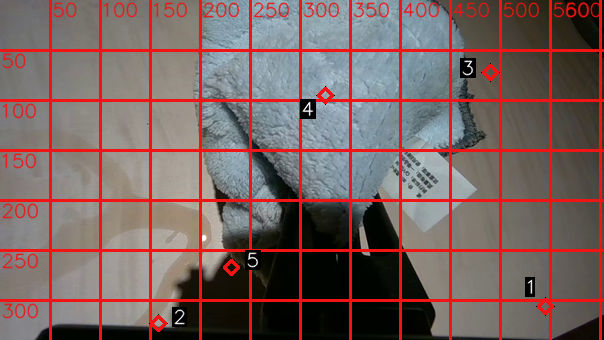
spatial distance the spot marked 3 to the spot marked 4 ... 30.1 centimetres.
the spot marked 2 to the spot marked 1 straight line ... 29.9 centimetres.
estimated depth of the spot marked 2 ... 18.3 centimetres.
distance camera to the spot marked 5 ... 20.1 centimetres.
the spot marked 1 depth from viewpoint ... 25.4 centimetres.
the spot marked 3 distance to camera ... 31.0 centimetres.
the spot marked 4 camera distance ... 8.8 centimetres.
